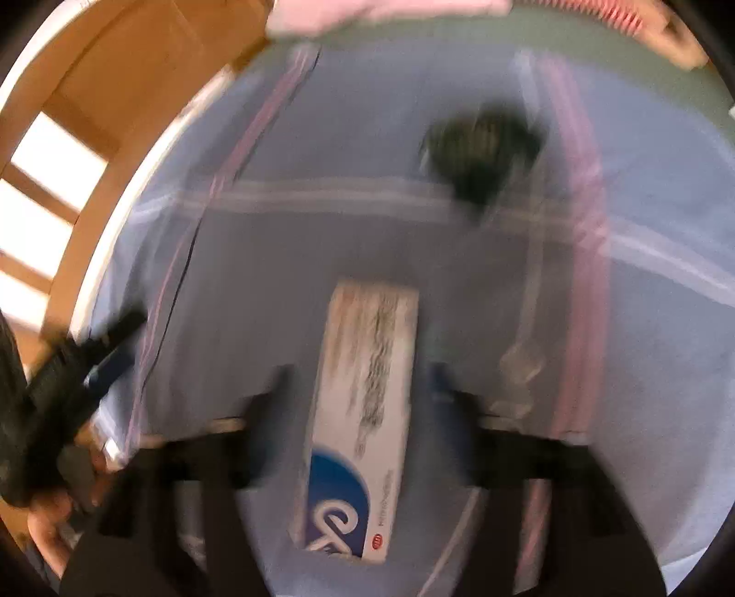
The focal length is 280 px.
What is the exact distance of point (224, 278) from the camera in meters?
0.219

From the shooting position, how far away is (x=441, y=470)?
124mm

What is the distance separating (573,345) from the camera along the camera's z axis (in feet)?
0.390

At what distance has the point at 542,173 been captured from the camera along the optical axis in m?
0.154

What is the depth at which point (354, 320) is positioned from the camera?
168mm

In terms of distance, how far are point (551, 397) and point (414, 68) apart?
1.120ft

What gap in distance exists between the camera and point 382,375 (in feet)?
0.497

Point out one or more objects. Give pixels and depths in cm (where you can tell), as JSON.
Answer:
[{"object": "blue striped blanket", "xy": [643, 368]}, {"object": "dark green crumpled wrapper", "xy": [478, 147], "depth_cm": 12.6}]

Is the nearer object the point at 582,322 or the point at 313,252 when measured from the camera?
the point at 582,322

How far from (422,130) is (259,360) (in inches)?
8.60

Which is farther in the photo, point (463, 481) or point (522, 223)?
point (522, 223)

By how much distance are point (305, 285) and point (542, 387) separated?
15.8 centimetres

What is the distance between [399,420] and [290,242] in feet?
0.478

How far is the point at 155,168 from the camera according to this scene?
0.422 m

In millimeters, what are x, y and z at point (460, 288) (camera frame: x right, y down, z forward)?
(54, -6, 152)

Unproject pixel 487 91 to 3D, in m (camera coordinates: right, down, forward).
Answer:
(0.116, -0.195, 0.195)

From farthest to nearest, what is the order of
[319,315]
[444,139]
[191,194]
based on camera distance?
[191,194] > [319,315] > [444,139]

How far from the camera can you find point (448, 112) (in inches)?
7.84
